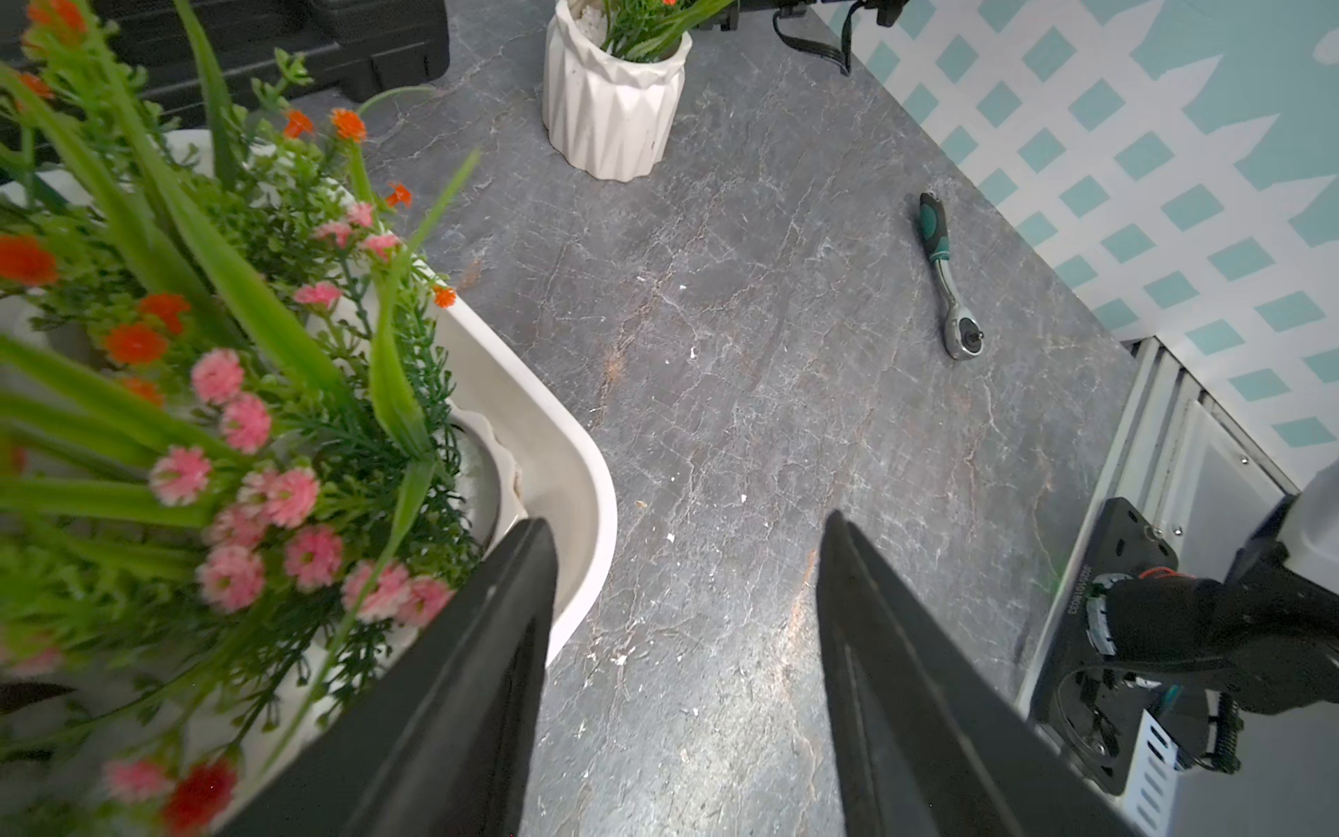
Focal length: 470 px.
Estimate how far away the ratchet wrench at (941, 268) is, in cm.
41.2
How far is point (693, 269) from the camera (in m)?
0.33
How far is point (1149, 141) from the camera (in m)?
0.41
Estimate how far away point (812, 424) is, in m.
0.33
